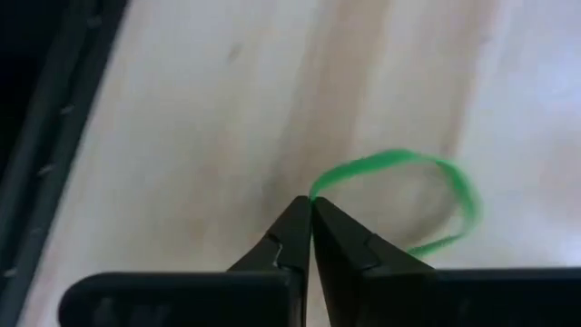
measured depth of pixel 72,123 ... 0.108 metres
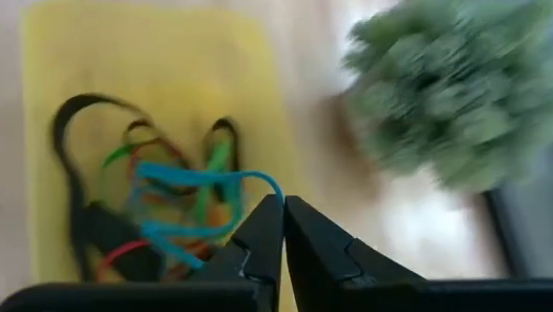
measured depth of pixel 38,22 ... 0.214 metres
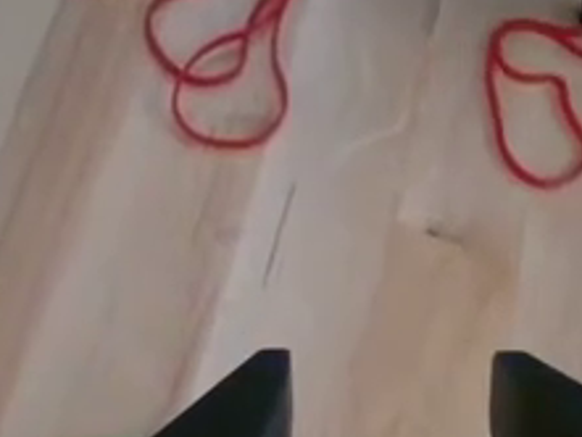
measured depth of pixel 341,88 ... 0.289 metres
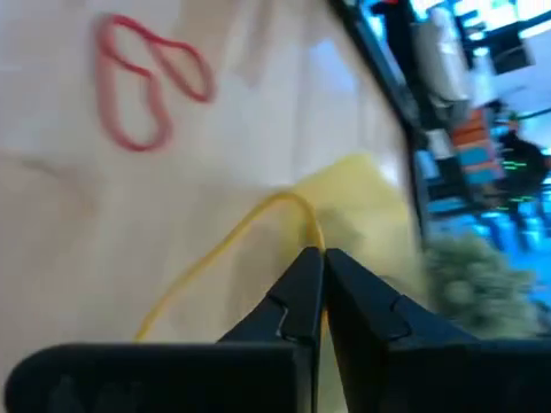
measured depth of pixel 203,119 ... 0.236 metres
